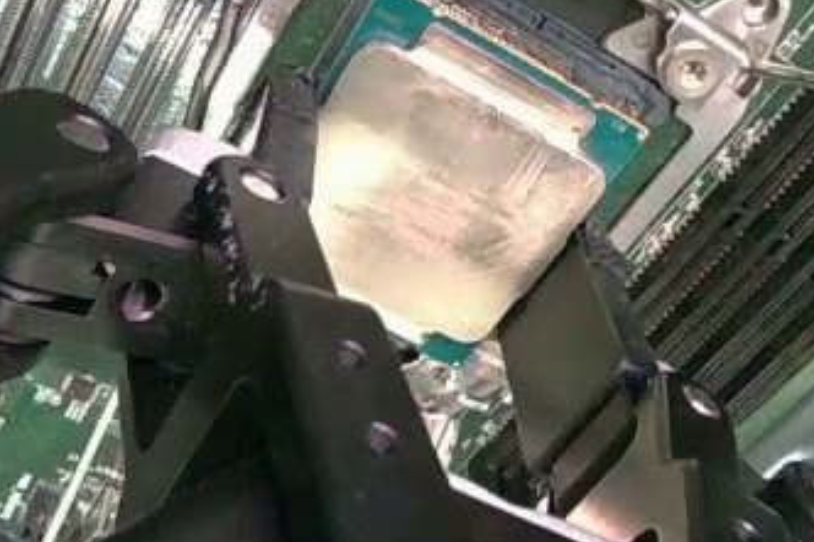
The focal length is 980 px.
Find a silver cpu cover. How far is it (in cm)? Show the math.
Pixel: (454, 175)
Edges: (321, 124), (553, 254)
Size in pixels = √((553 − 321)² + (254 − 124)²) = 266 px
True size ≈ 4.0 cm
Depth = focal length × true size ÷ size in pixels = 980 × 4.0 ÷ 266 = 14.7 cm
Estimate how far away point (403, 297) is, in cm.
15.4
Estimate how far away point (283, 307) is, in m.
0.089
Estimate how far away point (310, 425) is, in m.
0.077
